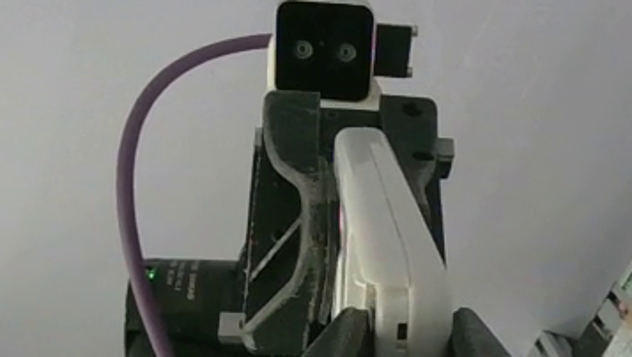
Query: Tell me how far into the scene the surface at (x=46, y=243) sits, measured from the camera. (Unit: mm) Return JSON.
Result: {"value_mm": 727}
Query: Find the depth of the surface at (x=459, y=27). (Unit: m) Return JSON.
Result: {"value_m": 0.668}
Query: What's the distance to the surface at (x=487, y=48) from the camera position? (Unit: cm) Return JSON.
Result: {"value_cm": 67.6}
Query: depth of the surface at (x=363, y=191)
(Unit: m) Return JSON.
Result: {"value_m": 0.172}
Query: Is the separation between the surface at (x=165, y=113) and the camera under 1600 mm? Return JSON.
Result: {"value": true}
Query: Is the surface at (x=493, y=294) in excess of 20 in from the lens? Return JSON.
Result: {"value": true}
